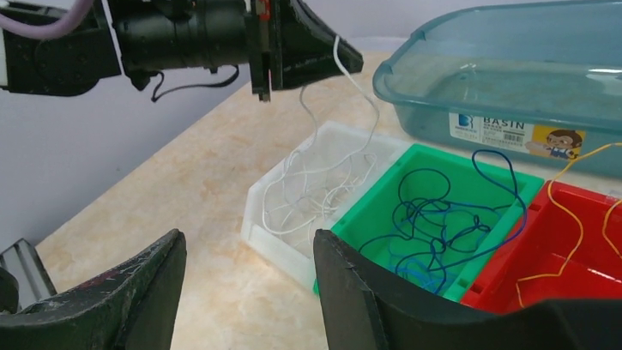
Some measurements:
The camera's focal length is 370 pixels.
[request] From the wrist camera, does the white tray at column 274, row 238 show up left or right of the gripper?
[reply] right
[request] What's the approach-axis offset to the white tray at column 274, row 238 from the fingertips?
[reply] 0.14 m
